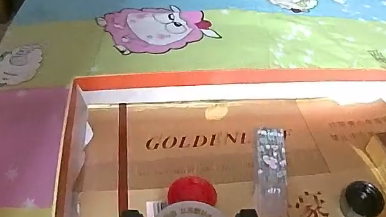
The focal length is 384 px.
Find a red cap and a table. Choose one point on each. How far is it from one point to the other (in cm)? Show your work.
Red cap: pixel (192, 190), depth ≈ 23.5 cm
Table: pixel (246, 42), depth ≈ 39.4 cm
Difference in the image plane ≈ 13.8 cm
Depth difference = 39.4 − 23.5 = 15.9 cm
Straight-line distance = √(difference in the image plane² + depth difference²) = √(13.8² + 15.9²) = 21.1 cm
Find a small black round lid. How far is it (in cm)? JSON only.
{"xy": [362, 202], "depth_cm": 23.5}
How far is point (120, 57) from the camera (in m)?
0.36
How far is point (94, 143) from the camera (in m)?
0.28
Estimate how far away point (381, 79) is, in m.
0.32
